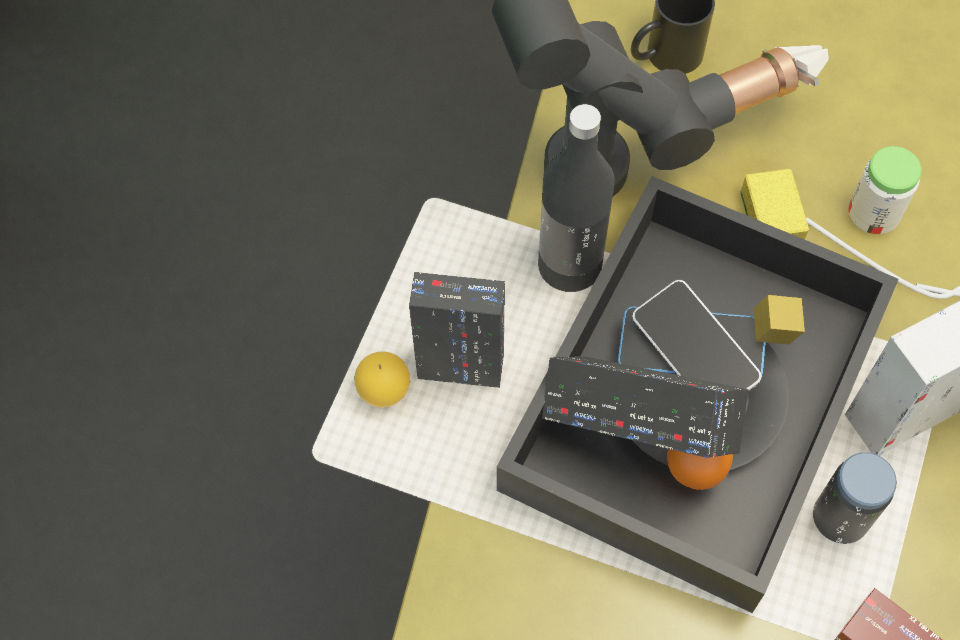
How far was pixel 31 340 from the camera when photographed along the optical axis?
2.476 meters

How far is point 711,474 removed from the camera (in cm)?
143.8

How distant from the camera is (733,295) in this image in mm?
1611

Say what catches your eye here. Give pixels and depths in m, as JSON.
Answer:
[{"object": "mug", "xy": [674, 36], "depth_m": 1.691}, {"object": "sponge", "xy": [775, 201], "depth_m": 1.627}]

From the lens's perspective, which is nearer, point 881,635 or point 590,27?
point 881,635

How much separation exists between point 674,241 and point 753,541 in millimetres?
374

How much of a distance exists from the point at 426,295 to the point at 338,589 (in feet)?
3.263

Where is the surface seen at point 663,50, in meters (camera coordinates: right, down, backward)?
(0.229, -0.336, -1.724)

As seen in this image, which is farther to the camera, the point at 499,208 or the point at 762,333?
the point at 499,208

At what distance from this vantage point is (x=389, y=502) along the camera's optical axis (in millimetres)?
2335

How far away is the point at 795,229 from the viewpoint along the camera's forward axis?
1.609 meters

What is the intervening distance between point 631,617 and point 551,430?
0.733 ft

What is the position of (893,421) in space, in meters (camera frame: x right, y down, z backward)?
(0.431, 0.106, -1.443)

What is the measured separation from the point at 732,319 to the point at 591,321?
0.514ft

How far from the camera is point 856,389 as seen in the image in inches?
61.44

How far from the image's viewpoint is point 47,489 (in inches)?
92.53

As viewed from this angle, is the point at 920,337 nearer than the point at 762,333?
Yes

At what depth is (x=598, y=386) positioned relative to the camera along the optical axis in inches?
56.46
